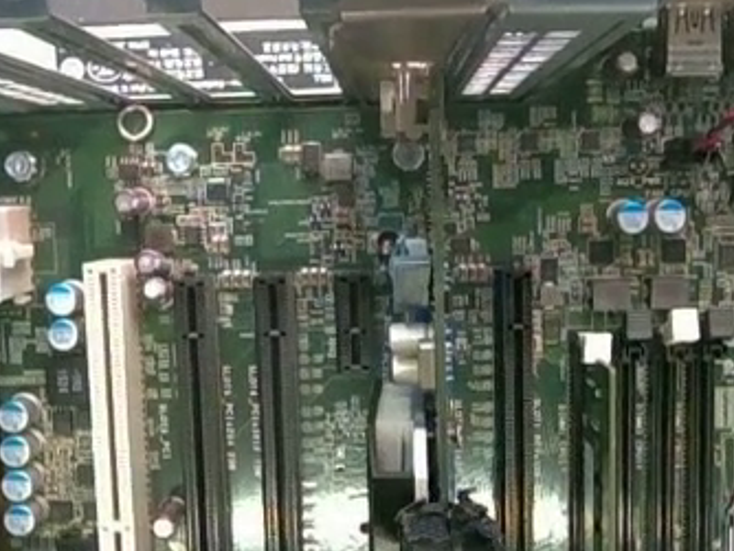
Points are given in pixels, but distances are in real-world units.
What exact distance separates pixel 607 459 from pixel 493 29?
0.449ft

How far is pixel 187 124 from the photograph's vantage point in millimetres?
223

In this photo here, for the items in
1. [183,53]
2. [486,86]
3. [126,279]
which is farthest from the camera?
[126,279]

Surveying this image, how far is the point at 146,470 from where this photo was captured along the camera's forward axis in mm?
228

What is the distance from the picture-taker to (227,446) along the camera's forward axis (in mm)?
229

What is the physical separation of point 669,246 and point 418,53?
10.6 cm

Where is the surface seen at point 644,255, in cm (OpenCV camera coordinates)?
(7.2, -0.5, 22.2)

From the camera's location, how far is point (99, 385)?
0.22 meters

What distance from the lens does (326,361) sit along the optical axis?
0.746ft

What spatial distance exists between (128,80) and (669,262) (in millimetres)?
139

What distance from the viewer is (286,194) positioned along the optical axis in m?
0.22

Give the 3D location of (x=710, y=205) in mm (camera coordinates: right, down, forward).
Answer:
(89, -18, 220)

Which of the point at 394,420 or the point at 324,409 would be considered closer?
the point at 394,420

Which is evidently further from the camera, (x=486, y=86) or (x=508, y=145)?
(x=508, y=145)

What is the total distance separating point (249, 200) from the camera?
225mm

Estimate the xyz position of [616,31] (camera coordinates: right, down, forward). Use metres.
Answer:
(0.038, -0.037, 0.129)

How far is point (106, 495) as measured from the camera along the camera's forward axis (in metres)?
0.22

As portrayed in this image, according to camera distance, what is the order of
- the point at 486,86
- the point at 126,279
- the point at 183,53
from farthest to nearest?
the point at 126,279
the point at 486,86
the point at 183,53

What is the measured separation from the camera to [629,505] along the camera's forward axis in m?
0.23

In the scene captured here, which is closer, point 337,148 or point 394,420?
point 394,420

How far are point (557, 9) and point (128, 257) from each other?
0.15 metres

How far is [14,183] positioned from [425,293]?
4.81 inches
